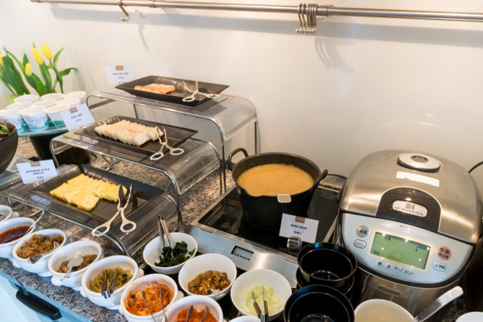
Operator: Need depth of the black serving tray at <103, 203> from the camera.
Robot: 35.3 in
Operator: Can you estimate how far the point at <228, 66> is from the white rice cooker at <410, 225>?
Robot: 25.3 in
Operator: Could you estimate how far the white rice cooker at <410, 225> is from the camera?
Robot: 23.9 in
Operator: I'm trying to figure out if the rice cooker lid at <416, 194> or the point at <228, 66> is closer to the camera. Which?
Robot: The rice cooker lid at <416, 194>
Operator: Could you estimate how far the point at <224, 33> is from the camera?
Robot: 37.6 in
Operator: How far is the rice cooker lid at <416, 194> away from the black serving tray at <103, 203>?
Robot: 26.7 in
